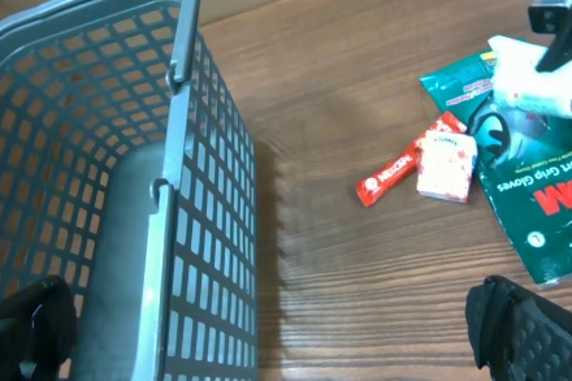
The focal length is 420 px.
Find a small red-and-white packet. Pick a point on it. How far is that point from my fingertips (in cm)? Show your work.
Where the fingertips would meet: at (273, 298), depth ≈ 9.5 cm
Small red-and-white packet: at (449, 157), depth ≈ 47.6 cm
Ahead = object depth − fingertip depth = 47.6 − 9.5 = 38.1 cm
Right of the fingertips ≈ 19.5 cm
Down from the fingertips ≈ -2.3 cm
Straight-line distance = √(ahead² + right² + down²) = √(38.1² + 19.5² + (-2.3)²) = 42.9 cm
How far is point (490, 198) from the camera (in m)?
0.462
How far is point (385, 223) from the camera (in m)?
0.498
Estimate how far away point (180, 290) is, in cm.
28.7
